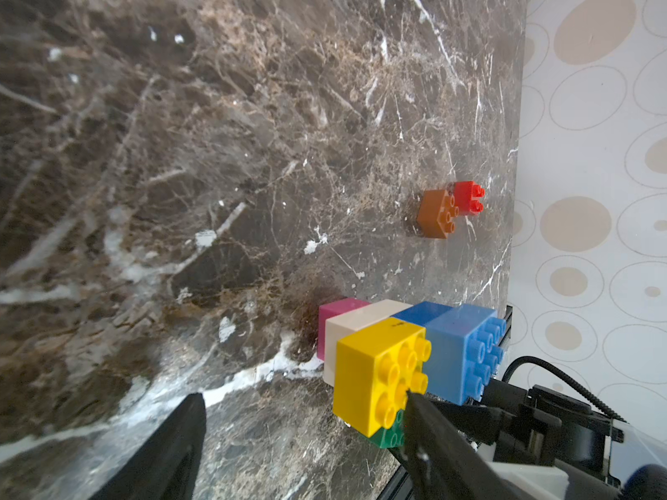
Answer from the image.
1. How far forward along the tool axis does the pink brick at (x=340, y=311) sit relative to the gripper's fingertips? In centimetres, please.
About 6.4cm
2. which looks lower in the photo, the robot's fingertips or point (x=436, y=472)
Point (x=436, y=472)
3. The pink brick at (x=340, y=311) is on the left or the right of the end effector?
Right
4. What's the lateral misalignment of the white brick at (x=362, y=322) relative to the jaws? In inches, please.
Right by 1.2in
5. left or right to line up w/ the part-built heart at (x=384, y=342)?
Right
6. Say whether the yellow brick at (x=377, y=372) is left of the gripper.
No
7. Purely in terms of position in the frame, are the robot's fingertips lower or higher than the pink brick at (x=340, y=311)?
Lower
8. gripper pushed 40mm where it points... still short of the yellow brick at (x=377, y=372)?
No
